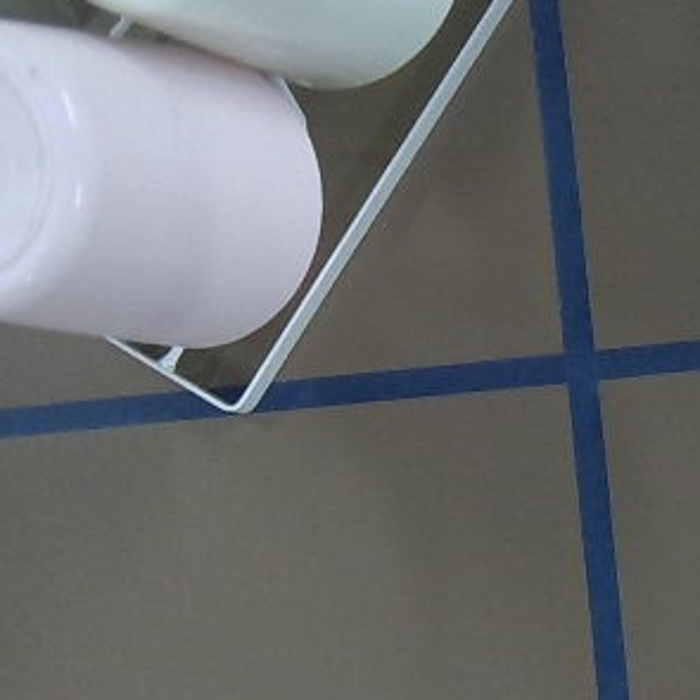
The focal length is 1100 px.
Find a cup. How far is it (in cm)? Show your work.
Position in the image: (62, 179)
Opposite edges: (63, 328), (105, 41)
Apparent span = √((105 - 63)² + (328 - 41)²) = 290 px
Actual span ≈ 5.9 cm
Distance = focal length · actual span / apparent span = 1100 · 5.9 / 290 = 22.4 cm
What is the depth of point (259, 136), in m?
0.258
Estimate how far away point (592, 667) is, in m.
0.355
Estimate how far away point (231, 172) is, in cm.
24.7
